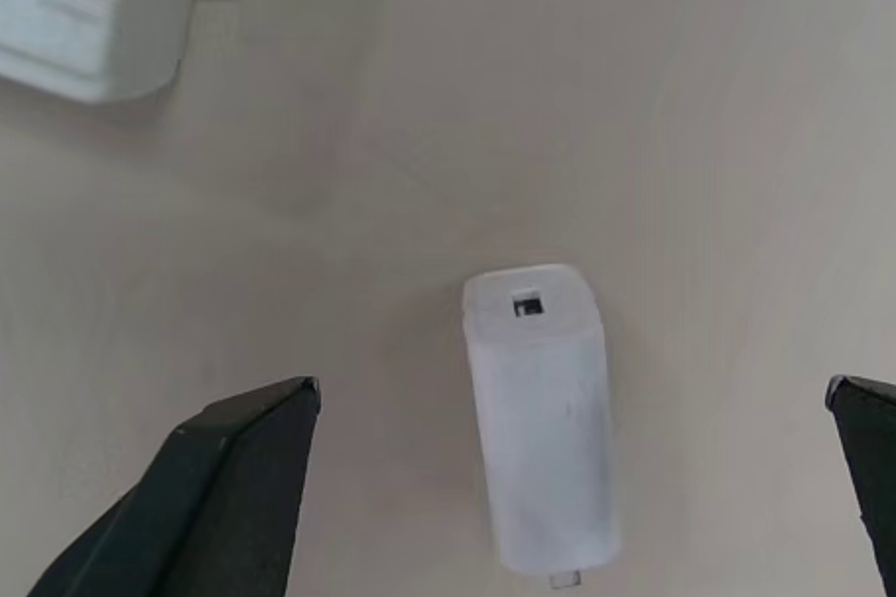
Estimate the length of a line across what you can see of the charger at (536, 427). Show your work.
Physical size ≈ 2.2 cm
Endpoints: (478, 436), (609, 417)
Size in the image = sqrt((609 - 478)^2 + (436 - 417)^2) = 132 px
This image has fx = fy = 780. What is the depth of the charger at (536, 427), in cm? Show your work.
Depth = focal length * physical size / size in the image = 780 * 2.2 / 132 = 13.0 cm
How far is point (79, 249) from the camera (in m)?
0.15
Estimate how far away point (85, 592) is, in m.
0.06
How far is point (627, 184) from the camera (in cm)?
15.0
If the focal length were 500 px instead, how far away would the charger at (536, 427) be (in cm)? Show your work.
Depth = focal length * physical size / size in the image = 500 * 2.2 / 132 = 8.3 cm
